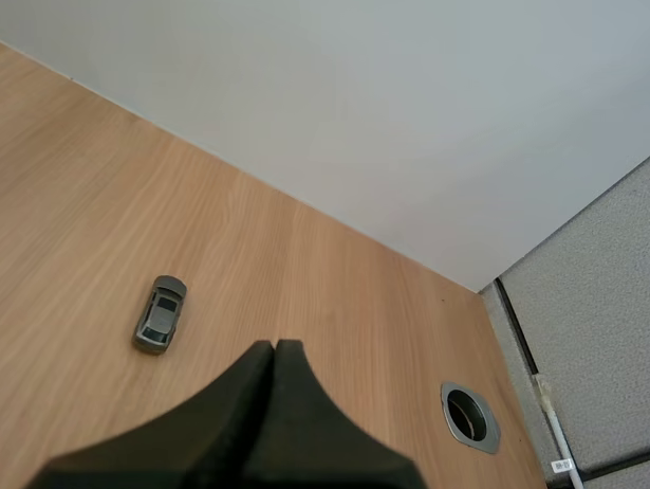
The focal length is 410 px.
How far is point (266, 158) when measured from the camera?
1.636ft

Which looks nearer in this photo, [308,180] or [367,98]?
[367,98]

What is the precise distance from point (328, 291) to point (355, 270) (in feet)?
0.22

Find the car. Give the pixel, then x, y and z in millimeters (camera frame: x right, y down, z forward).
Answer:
(159, 313), at (-121, 50, 297)

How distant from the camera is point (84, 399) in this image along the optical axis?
254 mm

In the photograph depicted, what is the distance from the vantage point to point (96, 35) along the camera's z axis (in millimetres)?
414

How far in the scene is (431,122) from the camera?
461 mm

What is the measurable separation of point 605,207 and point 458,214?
17.5cm

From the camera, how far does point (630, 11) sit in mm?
384

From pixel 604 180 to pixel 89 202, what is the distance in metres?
0.57

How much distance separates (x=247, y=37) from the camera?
0.41 metres

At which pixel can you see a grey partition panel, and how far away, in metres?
(596,303), 0.471 metres

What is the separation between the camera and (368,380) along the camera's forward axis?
39.8cm

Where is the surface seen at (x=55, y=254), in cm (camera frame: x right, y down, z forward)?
(-20.3, 0.8, 30.5)

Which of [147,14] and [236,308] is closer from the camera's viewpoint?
[236,308]

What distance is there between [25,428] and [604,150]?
59.3 cm

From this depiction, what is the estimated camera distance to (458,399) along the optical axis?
0.45 metres

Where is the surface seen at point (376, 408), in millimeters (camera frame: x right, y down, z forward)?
(48, 152, 381)
